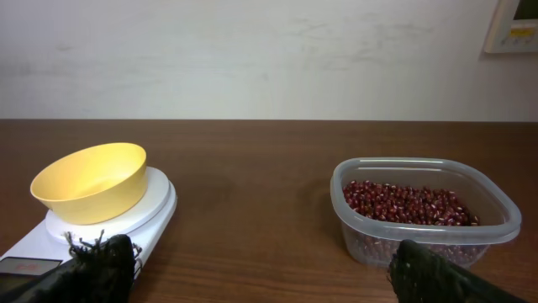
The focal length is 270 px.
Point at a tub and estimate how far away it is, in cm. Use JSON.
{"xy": [379, 247], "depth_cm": 25.4}
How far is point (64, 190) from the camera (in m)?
0.330
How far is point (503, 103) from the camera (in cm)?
55.5
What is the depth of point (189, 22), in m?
0.550
